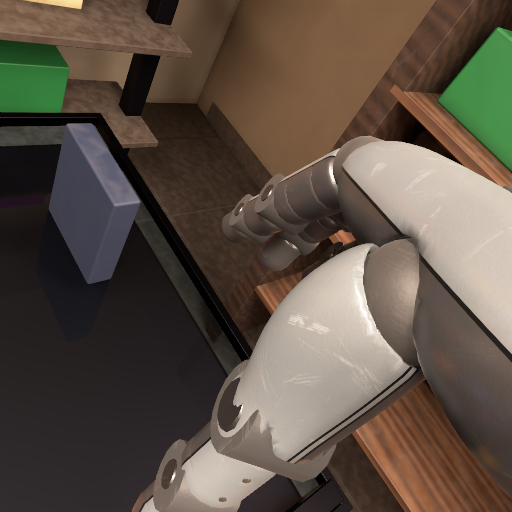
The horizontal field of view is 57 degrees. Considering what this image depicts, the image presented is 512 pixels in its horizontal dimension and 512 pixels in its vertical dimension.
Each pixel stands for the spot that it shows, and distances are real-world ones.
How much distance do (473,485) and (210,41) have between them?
2.727 metres

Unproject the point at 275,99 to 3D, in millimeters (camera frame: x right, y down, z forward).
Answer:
(115, -925, 2777)

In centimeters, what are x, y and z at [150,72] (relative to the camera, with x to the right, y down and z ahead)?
(-45.5, -79.1, 202.5)

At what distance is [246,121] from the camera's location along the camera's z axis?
2.990 metres

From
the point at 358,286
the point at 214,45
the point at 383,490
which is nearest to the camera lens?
the point at 358,286

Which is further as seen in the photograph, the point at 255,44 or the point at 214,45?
the point at 214,45

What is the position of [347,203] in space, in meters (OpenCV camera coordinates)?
(0.022, -0.013, 0.115)

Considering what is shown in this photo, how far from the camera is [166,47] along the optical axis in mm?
1762

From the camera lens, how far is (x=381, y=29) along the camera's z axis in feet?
7.259

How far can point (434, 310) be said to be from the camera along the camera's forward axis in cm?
7.4

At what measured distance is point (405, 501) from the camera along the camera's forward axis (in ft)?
4.876

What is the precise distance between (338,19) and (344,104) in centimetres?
41.4

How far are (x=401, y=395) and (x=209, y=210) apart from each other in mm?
2596

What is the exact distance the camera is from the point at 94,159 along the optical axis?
31.07 inches

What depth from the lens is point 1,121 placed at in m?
1.045

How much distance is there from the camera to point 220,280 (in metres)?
2.355

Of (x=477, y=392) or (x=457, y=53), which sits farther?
(x=457, y=53)

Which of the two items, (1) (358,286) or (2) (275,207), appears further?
(2) (275,207)

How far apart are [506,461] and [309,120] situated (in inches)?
106.02

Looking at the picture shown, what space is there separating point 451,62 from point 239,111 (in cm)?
193.2

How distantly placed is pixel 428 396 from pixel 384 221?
6.338 feet

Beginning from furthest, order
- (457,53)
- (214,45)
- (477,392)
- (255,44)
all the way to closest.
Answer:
1. (214,45)
2. (255,44)
3. (457,53)
4. (477,392)

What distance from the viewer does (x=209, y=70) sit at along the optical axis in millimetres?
3142
